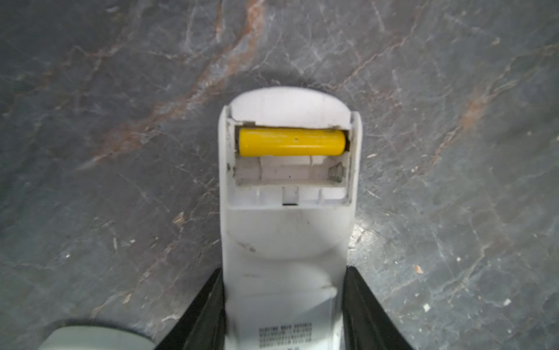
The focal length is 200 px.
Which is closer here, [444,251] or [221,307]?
[221,307]

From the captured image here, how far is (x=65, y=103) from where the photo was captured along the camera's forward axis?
0.080 m

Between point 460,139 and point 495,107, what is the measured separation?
0.073 feet

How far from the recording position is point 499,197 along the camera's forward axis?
0.107 metres

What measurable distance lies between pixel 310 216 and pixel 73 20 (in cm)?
11.7

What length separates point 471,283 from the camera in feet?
0.375

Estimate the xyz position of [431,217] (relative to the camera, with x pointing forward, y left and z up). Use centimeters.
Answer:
(10.5, -7.9, -2.4)

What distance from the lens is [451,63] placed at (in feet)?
0.303

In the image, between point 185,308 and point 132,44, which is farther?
point 185,308

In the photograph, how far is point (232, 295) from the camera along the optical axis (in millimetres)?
82

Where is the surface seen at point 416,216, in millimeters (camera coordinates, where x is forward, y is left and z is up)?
(104, -71, -24)

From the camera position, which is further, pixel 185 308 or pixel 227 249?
pixel 185 308

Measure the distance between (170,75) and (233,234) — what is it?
67mm

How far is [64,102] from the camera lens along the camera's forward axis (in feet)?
0.263

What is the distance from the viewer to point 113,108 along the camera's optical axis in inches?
3.23

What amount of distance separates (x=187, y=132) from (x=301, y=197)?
0.056 metres

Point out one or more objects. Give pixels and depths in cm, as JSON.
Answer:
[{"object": "white remote control", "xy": [285, 236], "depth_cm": 7.9}]

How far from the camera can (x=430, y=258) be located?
109 millimetres
